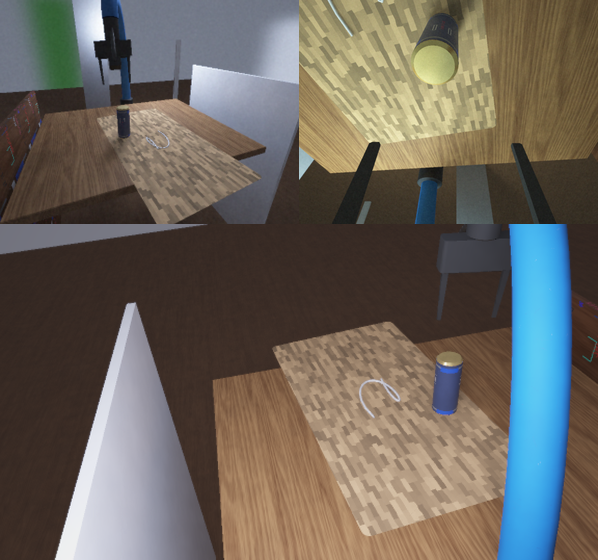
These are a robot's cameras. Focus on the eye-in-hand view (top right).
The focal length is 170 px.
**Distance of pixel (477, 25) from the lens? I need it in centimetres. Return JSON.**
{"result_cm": 27.9}

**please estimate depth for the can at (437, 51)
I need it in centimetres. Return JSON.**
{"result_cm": 17.5}

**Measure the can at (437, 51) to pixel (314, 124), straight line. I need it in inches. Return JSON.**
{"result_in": 18.0}

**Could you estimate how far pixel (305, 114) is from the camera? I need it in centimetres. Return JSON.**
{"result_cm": 43.0}

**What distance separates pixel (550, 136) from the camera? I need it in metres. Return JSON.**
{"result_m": 0.450}

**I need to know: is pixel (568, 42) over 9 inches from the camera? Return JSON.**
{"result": true}

